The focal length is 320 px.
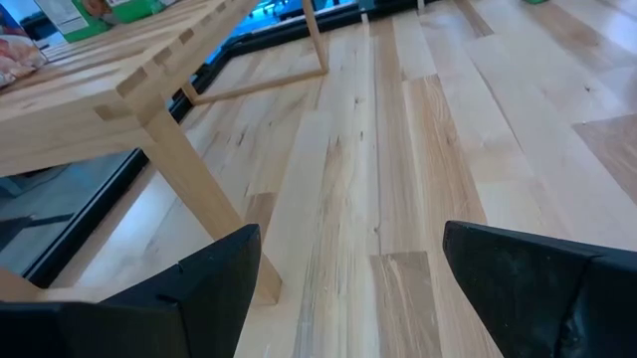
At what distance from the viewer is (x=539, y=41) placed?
1.294 feet

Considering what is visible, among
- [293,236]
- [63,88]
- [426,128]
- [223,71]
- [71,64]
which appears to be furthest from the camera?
[223,71]

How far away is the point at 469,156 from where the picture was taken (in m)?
0.282

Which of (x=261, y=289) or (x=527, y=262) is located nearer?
(x=527, y=262)

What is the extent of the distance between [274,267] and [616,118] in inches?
12.05

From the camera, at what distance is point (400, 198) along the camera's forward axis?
26.7 centimetres

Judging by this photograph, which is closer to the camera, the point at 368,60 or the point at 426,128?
the point at 426,128

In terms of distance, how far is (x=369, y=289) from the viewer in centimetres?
21.1

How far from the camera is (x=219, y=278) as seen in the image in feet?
0.249

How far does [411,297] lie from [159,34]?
8.74 inches

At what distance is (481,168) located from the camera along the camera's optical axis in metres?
0.268

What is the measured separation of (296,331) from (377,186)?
0.139 meters

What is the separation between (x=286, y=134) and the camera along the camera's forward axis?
1.342ft

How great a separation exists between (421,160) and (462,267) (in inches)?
8.41

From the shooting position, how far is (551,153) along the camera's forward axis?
0.257m

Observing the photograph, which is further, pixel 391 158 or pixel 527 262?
pixel 391 158

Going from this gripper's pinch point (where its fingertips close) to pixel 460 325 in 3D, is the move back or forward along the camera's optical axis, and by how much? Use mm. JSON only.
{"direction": "forward", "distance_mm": 68}

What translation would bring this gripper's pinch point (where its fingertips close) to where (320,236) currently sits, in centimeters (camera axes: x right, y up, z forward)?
(-1.1, -2.5, 15.1)

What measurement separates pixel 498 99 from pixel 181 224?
0.349 meters

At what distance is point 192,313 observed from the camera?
0.064m

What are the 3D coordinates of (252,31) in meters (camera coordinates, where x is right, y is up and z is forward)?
(-0.166, 0.360, 0.768)

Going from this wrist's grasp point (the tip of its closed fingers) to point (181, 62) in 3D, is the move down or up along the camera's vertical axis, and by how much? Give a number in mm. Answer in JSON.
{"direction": "up", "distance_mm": 81}

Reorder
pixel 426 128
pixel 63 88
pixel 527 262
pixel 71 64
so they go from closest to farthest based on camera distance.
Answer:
pixel 527 262 < pixel 63 88 < pixel 71 64 < pixel 426 128

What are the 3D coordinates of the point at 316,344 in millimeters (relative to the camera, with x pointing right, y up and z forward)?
(-3, -99, 195)

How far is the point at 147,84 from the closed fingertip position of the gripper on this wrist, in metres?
0.113

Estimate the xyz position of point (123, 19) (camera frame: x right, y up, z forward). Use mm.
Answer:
(-177, 145, 285)

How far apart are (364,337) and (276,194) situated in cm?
17.1
